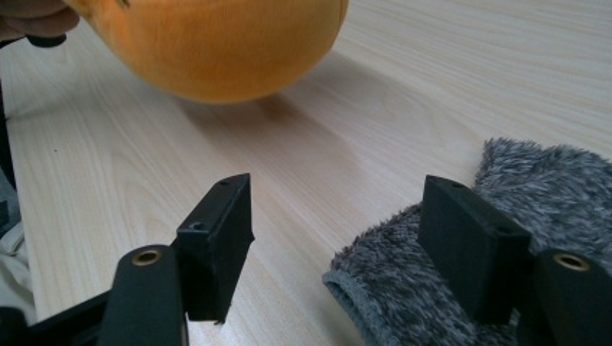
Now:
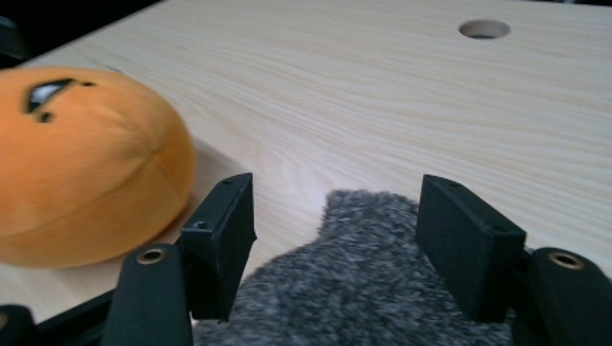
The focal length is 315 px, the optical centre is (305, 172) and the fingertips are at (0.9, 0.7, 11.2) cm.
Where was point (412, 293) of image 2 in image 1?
out of view
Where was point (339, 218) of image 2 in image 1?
[504, 168]
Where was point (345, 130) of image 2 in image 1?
[488, 82]
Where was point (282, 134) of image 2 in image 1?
[409, 78]
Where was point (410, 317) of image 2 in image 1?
out of view
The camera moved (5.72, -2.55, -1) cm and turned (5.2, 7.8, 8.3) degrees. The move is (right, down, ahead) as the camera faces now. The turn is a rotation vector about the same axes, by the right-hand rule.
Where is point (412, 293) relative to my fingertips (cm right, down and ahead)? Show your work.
Same point in image 1: out of view, so can't triangulate
Estimated depth ~ 13.4 cm
Right of the camera = (x - centre x) * depth / focal length = (412 - 305) * 13.4 / 315 = 4.6 cm
Down from the camera = (y - centre y) * depth / focal length = (293 - 172) * 13.4 / 315 = 5.1 cm
From the fingertips = (right, down, depth) - fingertips = (4.6, 5.1, 13.4) - (0.9, 0.7, 11.2) = (3.7, 4.4, 2.2) cm
Between the fingers? no
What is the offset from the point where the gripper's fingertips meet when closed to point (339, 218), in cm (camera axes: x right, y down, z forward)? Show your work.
Same point in image 1: (504, 168)
Lens distortion: small
Corrected for the turn = (504, 168) rotated by (-5.2, -7.8, -8.3) degrees = (448, 172)
Disparity in x = 448 - 339 = 109 px
Pixels from centre = 448 - 305 = 143 px
Depth = (focal length * move right - pixels from centre * move ahead) / disparity = (315 * 5.72 - 143 * (-1)) / 109 = (1801.8 - (-143)) / 109 = 1944.8 / 109 = 17.8 cm
Right of the camera = (x - centre x) * depth / focal length = (339 - 305) * 17.8 / 315 = 1.9 cm
Down from the camera = (y - centre y) * depth / focal length = (218 - 172) * 17.8 / 315 = 2.6 cm
From the fingertips = (right, down, depth) - fingertips = (1.9, 2.6, 17.8) - (0.9, 0.7, 11.2) = (1.0, 1.9, 6.6) cm
Between the fingers? no
